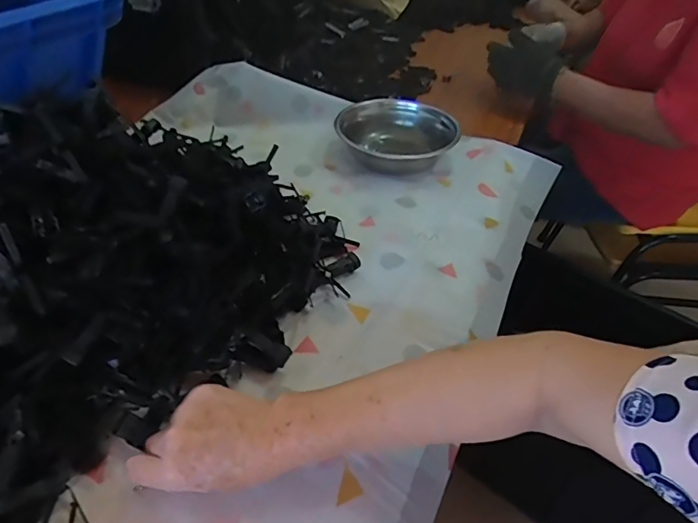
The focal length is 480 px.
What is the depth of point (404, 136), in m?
0.800
